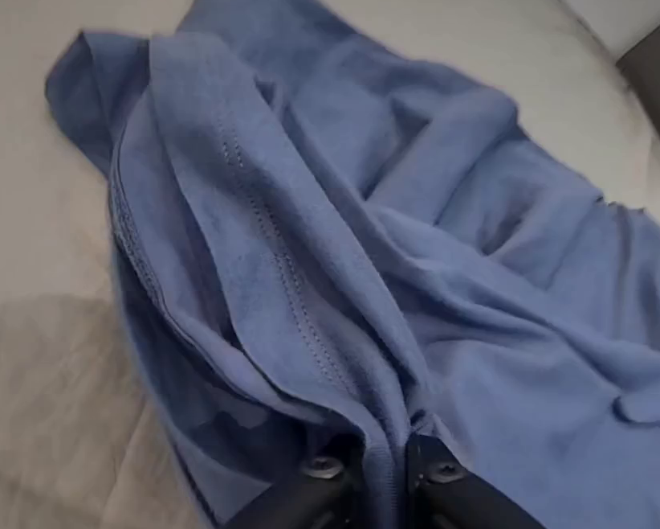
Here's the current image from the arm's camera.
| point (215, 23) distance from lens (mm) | 187 |
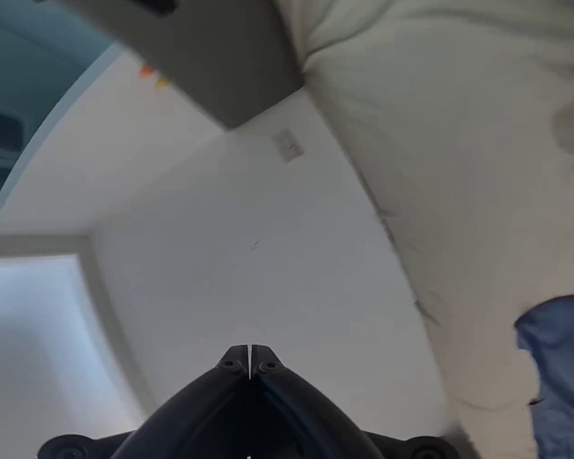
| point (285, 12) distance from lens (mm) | 587 |
